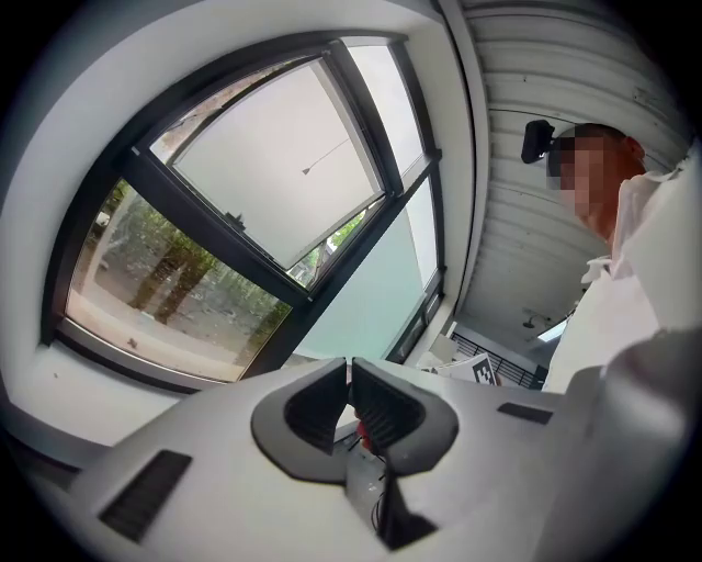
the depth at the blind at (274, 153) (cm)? It's roughly 59.3 centimeters from the lens.
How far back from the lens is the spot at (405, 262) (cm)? The camera is 151.0 centimeters from the spot at (405, 262).
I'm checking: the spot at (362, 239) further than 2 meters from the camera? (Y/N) N
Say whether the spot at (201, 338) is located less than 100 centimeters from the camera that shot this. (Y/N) Y
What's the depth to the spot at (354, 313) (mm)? It's 1250 millimeters away.
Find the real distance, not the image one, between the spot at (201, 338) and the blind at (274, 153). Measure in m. That's roughly 0.897 meters.
